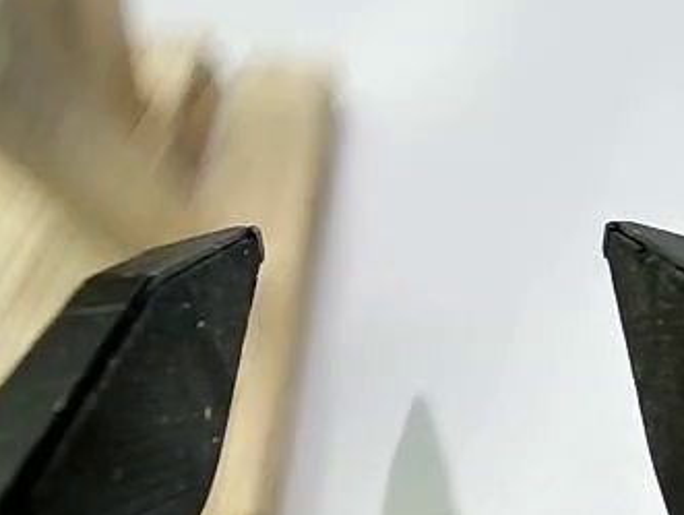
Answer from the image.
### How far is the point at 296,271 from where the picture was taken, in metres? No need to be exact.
0.20

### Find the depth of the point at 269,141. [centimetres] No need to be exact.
23

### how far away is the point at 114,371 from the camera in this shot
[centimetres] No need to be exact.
7

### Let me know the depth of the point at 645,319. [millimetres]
81

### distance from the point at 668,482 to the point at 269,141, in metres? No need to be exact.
0.18

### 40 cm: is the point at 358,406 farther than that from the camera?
Nope

